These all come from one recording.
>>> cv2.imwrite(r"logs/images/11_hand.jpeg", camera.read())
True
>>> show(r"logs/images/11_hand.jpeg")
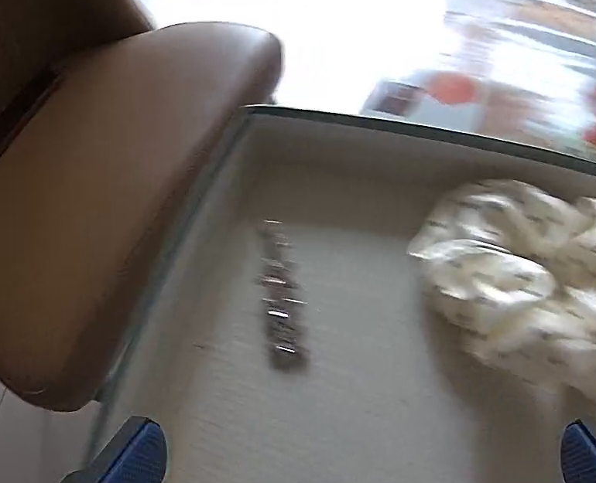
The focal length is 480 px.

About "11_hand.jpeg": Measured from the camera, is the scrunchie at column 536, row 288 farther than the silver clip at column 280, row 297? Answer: no
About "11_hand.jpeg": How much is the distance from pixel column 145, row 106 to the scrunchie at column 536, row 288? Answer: 0.464 metres
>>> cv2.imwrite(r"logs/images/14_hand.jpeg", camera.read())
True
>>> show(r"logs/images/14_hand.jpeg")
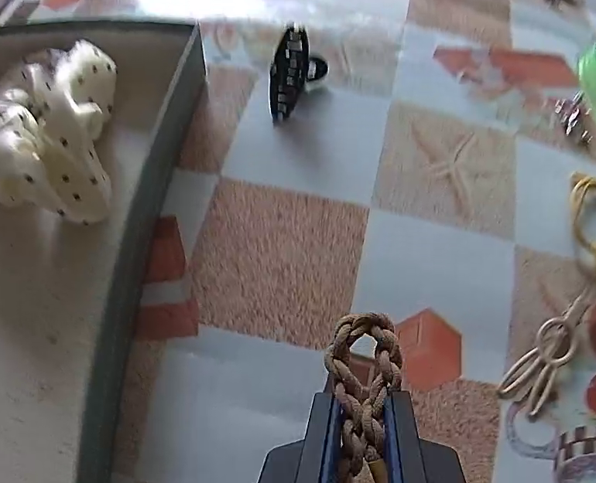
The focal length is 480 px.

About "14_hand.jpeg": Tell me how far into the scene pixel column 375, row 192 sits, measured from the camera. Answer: 0.204 metres
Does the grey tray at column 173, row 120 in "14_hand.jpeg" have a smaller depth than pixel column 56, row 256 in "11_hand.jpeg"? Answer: yes
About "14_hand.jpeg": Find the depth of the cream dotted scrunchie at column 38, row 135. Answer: 0.158 metres
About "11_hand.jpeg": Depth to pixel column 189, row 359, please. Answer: 0.200 metres
